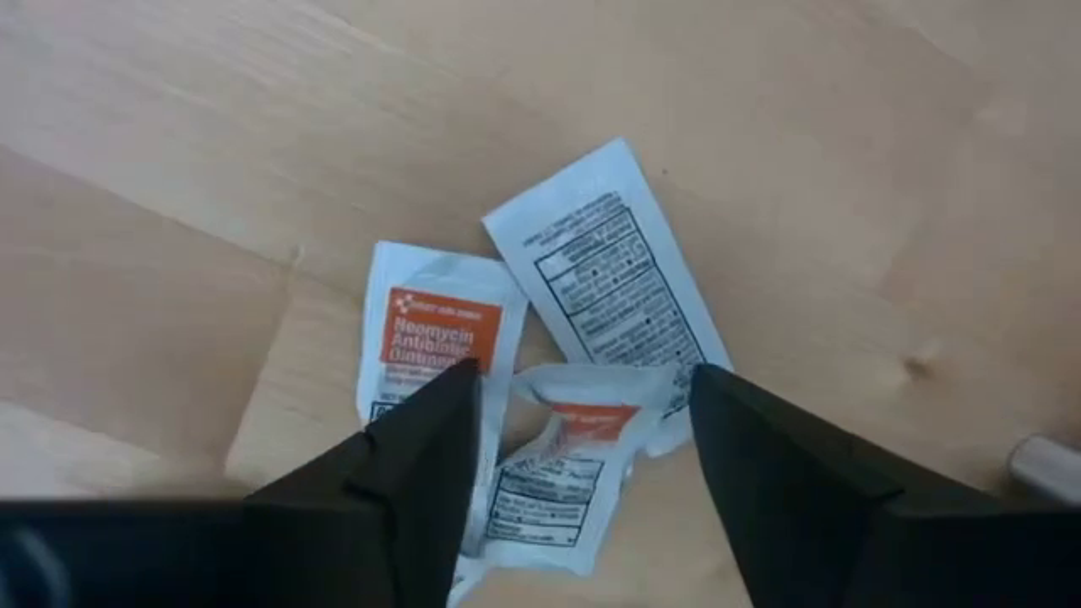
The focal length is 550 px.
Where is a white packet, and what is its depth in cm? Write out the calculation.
Pixel: (580, 233)
Edge pixels: (559, 344), (687, 268)
Apparent size = sqrt((687 - 559)**2 + (344 - 268)**2) = 149 px
Actual size ~ 3.1 cm
Distance from the camera = focal length * actual size / apparent size = 550 * 3.1 / 149 = 11.4 cm
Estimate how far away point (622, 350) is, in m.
0.115
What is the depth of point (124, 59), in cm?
9.5
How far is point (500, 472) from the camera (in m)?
0.119
